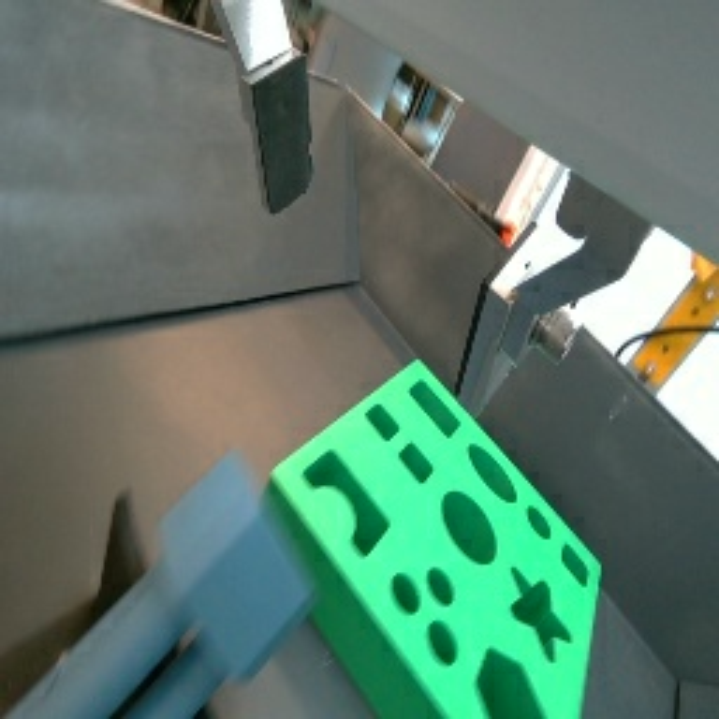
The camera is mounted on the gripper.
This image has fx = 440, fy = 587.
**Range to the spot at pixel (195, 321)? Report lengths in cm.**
42.3

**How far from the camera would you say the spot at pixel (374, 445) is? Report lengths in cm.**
36.0

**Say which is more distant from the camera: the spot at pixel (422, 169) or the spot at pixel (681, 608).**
spot at pixel (422, 169)

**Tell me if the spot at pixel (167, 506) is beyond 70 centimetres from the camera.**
no

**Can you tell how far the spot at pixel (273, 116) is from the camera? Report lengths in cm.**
14.3

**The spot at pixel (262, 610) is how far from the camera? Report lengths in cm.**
17.2

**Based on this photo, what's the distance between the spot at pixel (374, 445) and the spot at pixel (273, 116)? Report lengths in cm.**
24.9

